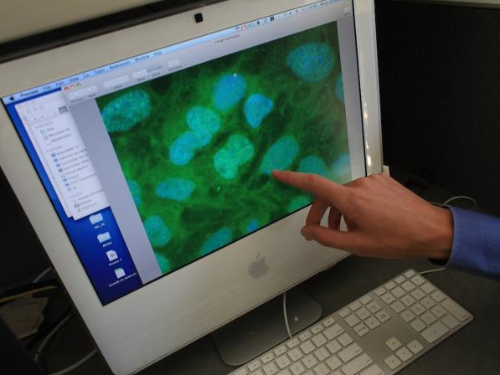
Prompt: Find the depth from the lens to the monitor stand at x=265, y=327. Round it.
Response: about 25 in

